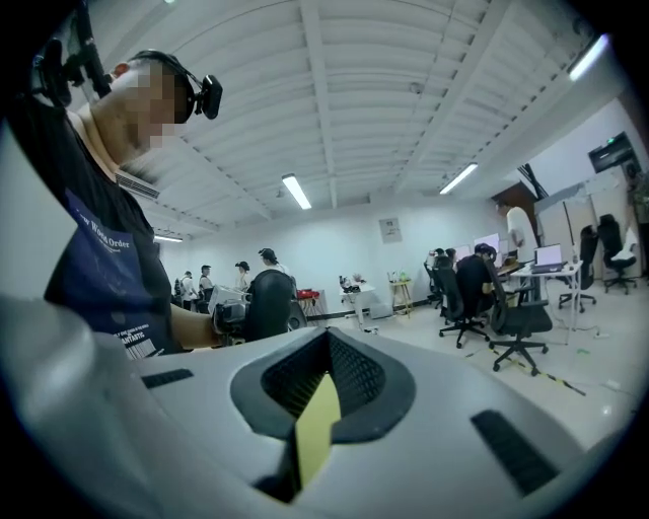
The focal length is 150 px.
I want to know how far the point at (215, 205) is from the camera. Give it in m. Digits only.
2.990
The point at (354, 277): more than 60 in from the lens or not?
Yep
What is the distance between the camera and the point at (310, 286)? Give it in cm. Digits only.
365.1
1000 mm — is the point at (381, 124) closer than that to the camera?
Nope
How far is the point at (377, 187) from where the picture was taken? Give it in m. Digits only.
3.414
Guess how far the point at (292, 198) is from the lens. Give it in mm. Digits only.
3437
